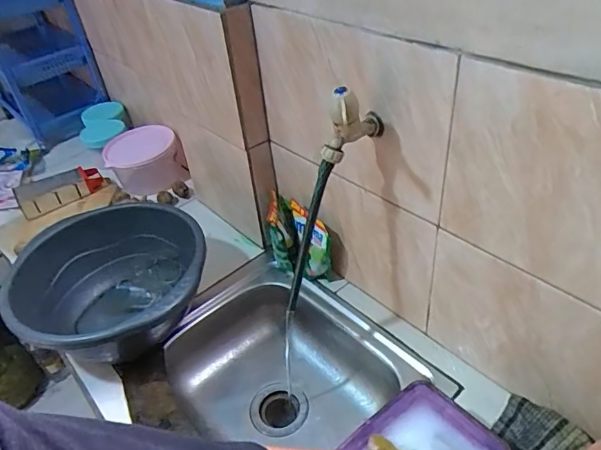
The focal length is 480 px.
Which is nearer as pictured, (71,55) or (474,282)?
(474,282)

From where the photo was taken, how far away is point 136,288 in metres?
0.95

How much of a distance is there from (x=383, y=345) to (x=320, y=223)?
0.24 m

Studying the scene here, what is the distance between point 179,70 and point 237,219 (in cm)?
41.3

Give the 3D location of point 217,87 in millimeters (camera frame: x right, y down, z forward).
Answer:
(-165, -271, 957)

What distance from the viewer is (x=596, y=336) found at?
22.87 inches

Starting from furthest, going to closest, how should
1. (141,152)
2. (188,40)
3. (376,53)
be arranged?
(141,152) > (188,40) > (376,53)

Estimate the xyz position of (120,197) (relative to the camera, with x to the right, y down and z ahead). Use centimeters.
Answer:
(-45.3, -6.8, 121.1)

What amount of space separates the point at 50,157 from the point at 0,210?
0.32 metres

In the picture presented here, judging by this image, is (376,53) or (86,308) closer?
(376,53)

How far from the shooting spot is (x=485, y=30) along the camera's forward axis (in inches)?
20.29

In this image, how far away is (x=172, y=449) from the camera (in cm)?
30.6

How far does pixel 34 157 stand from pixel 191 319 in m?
0.97

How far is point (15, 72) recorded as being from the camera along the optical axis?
1615mm

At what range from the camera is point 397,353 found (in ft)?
2.78

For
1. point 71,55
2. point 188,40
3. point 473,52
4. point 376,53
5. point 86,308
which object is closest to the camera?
point 473,52

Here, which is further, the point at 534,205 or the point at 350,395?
the point at 350,395

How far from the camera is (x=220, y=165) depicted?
1187mm

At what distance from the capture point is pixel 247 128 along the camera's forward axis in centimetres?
93.4

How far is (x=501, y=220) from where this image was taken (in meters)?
0.61

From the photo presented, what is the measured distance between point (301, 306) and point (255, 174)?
0.31m

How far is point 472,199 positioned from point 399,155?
0.13 metres

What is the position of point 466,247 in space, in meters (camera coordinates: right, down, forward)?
(0.236, 0.032, 0.684)
